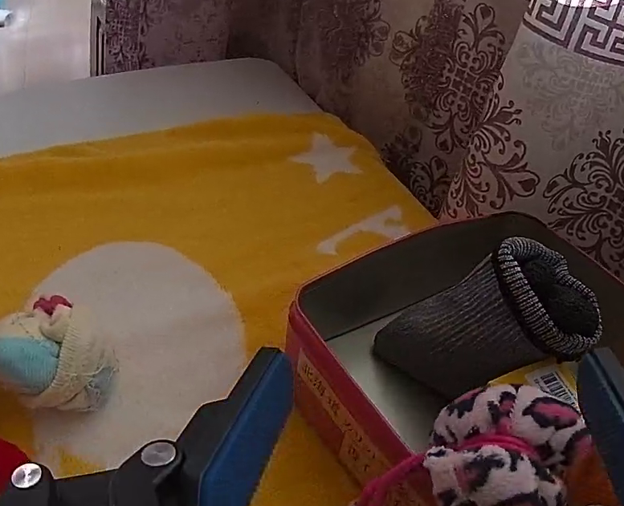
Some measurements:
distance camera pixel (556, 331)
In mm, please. Around 180 mm.
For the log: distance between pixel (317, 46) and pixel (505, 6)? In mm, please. Around 183 mm.
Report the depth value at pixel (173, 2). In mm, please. Around 496 mm.
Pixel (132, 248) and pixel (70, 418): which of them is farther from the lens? Pixel (132, 248).
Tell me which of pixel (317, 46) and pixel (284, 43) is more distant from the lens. Pixel (284, 43).
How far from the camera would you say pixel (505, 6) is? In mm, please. Around 342 mm.
